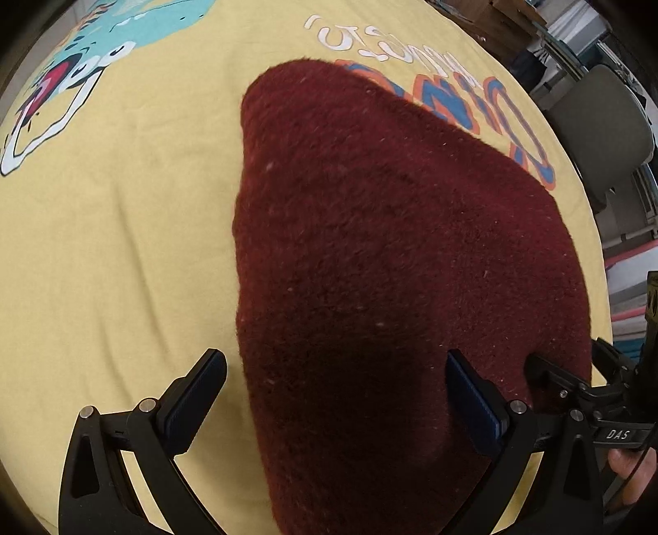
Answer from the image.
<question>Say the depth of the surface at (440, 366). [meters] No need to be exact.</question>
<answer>Looks like 0.10 m.</answer>
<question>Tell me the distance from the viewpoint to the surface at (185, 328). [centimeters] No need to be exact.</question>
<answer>Around 13 cm.</answer>
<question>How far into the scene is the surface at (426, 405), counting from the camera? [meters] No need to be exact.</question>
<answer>Close to 0.09 m.</answer>
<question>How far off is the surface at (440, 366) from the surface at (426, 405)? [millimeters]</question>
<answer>It comes to 18 mm.</answer>
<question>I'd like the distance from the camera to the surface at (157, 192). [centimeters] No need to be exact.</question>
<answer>The surface at (157, 192) sits about 13 cm away.</answer>
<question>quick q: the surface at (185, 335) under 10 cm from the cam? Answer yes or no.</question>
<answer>No.</answer>
